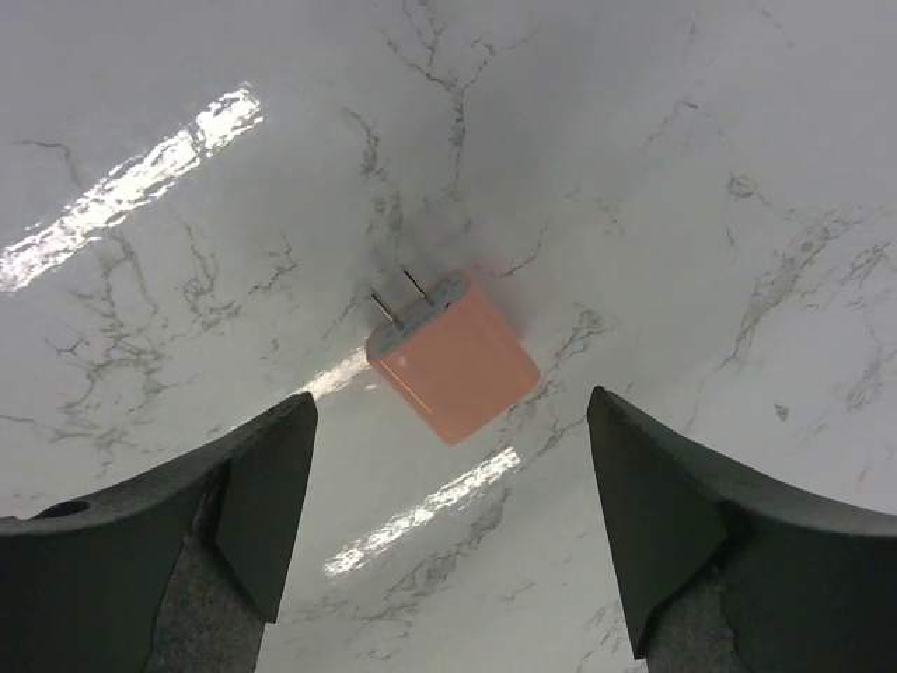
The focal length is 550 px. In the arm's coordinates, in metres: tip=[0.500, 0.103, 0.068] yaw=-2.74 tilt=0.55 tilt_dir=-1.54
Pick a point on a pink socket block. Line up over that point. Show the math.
Pink socket block: pixel (450, 356)
Where the gripper would land: (433, 369)
Error right in the picture ≈ 0.005 m
Error up in the picture ≈ 0.004 m
Picture right, in the arm's axes = (cos(yaw), sin(yaw)) = (cos(-2.74), sin(-2.74)) = (-0.920, -0.391)
Picture up, in the arm's axes = (-sin(yaw), cos(yaw)) = (0.391, -0.920)
Move = error right × picture right + error up × picture up = 0.005 × (-0.920, -0.391) + 0.004 × (0.391, -0.920) = (-0.003, -0.006) m
New position = tip + move = (0.500, 0.103) + (-0.003, -0.006) = (0.497, 0.097) m
Distance to move = √((-0.003)² + (-0.006)²) = 0.007 m
Lined up before moving (within 0.02 m)? 0.007 < 0.02, so yes
